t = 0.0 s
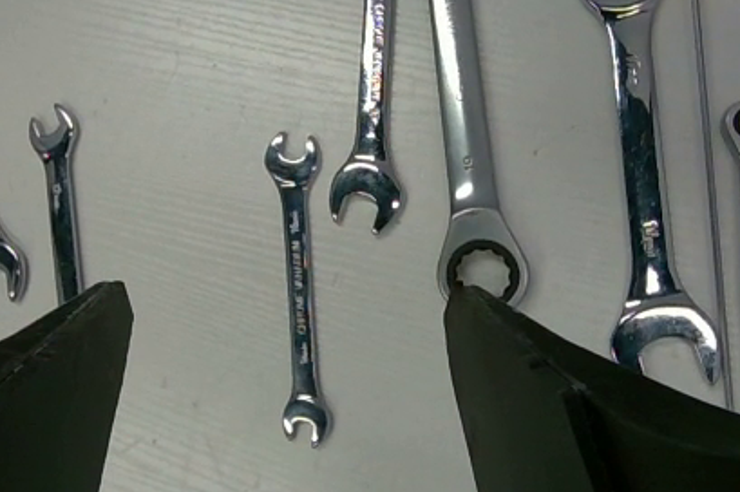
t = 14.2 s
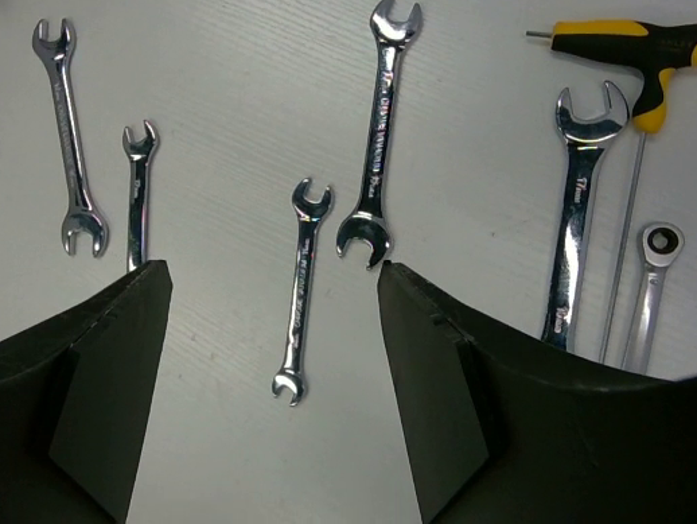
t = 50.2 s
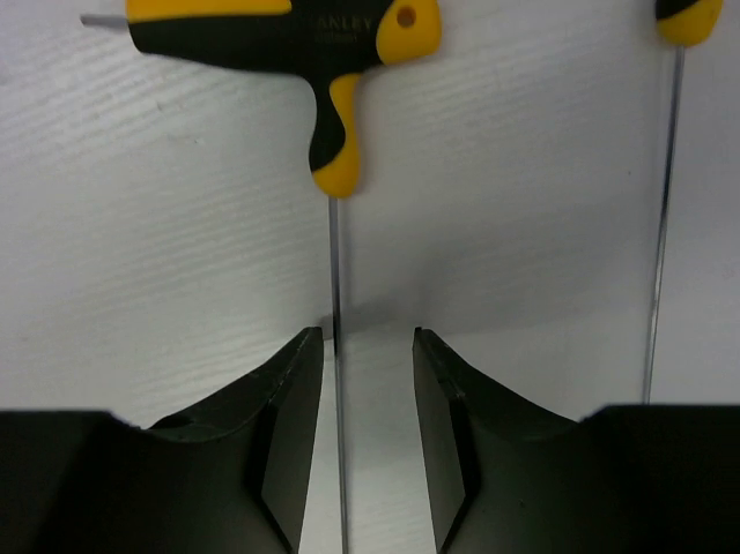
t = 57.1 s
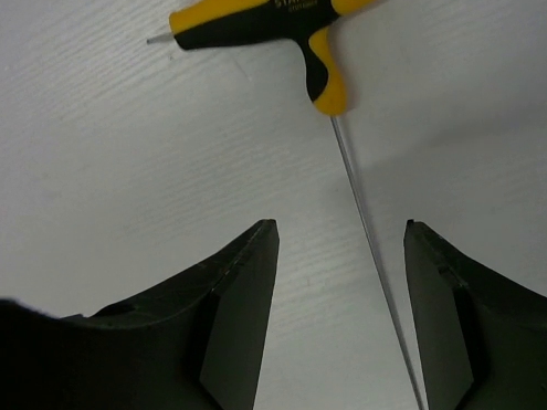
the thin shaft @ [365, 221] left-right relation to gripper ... Right.
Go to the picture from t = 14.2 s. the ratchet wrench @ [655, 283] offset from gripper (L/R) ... 192mm right.
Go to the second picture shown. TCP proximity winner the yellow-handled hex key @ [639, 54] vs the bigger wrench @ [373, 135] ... The bigger wrench.
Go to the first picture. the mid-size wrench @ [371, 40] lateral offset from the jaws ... 37mm right.
